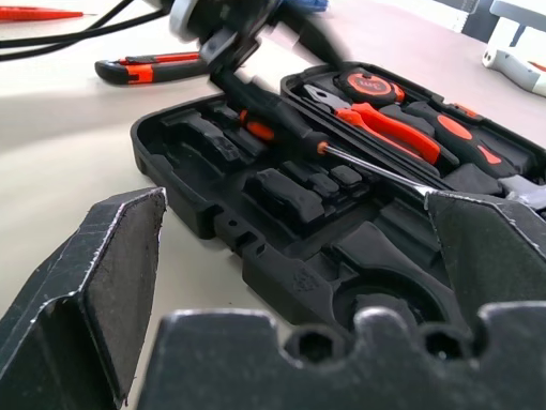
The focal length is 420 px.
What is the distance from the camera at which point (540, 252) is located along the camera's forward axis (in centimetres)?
6.4

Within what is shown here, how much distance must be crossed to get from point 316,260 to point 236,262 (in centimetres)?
4.6

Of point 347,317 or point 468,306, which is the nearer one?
point 468,306

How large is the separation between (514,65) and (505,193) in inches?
13.65

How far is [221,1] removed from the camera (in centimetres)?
27.5

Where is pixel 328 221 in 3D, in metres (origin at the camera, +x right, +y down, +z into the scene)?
(0.035, 0.010, 0.270)

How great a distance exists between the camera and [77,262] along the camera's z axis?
0.203 feet

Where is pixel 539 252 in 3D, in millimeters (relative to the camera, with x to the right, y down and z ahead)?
(40, 7, 64)

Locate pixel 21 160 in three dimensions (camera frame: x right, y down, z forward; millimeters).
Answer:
(-169, -30, 281)

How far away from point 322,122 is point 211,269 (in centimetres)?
15.6

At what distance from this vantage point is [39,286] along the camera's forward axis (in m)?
0.059

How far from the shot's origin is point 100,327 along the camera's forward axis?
0.062 meters

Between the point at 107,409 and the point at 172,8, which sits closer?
the point at 107,409

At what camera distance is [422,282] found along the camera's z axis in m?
0.225

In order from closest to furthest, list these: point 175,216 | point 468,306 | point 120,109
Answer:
1. point 468,306
2. point 175,216
3. point 120,109

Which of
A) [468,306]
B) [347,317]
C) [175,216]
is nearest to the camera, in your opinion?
[468,306]

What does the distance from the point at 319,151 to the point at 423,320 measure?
13.5 centimetres

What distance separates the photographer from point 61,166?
283mm

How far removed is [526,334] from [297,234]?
21.1 centimetres

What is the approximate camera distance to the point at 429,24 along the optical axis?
2.406 feet

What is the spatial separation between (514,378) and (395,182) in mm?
256

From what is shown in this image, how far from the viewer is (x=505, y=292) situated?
71 mm

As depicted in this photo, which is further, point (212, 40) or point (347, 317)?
point (212, 40)
